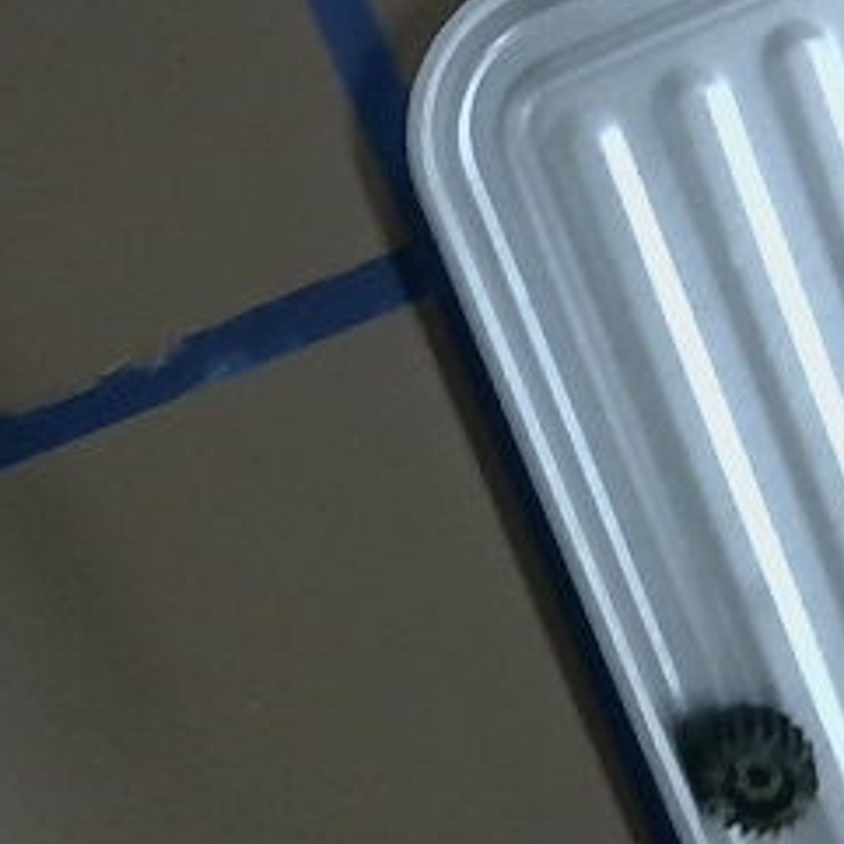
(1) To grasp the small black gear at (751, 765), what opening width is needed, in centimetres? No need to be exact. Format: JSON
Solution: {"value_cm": 2}
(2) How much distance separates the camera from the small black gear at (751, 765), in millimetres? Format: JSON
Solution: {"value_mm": 301}
